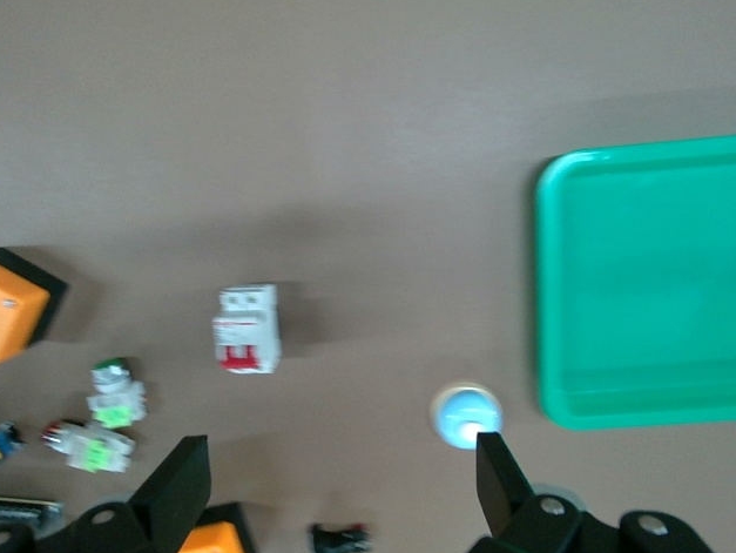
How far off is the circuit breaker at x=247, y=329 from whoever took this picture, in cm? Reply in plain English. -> Its depth is about 38.9 cm.
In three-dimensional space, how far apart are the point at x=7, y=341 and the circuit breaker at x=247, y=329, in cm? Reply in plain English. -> Around 21.9 cm.
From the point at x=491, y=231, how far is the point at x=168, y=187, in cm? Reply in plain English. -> My estimate is 30.7 cm.
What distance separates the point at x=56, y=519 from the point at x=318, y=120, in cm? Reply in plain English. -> They're about 51.7 cm apart.
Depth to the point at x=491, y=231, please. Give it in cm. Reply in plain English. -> It's about 42.7 cm away.
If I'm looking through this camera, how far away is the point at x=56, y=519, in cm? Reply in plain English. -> About 50.3 cm.
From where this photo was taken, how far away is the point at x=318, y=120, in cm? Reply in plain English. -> The camera is 41.1 cm from the point at x=318, y=120.
